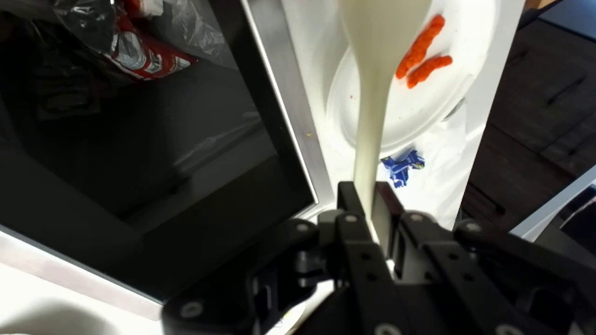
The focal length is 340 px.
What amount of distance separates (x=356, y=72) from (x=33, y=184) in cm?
21.0

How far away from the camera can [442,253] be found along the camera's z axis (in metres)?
0.099

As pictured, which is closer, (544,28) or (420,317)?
(420,317)

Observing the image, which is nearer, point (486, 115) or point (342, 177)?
point (342, 177)

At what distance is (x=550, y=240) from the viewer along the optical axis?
134.3 cm

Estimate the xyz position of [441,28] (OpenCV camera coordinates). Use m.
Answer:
(0.092, -0.092, 0.225)

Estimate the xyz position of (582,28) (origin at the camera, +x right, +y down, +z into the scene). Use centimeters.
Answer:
(135.4, -67.6, 164.1)

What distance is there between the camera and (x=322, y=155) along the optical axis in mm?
260

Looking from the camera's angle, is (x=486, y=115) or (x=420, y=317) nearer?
(x=420, y=317)

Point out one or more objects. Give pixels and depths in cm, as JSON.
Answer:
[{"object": "pale spoon", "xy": [372, 102], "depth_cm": 14.8}, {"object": "white plate", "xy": [342, 123], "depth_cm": 23.2}]

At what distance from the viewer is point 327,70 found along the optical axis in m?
0.208

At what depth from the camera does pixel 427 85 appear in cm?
27.0

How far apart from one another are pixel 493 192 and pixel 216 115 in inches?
48.57

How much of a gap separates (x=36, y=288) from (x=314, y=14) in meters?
0.220

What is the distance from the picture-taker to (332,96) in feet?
0.673

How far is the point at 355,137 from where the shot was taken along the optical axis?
25.3cm

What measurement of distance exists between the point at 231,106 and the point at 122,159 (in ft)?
0.513

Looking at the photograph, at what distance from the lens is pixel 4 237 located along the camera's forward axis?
0.544 ft
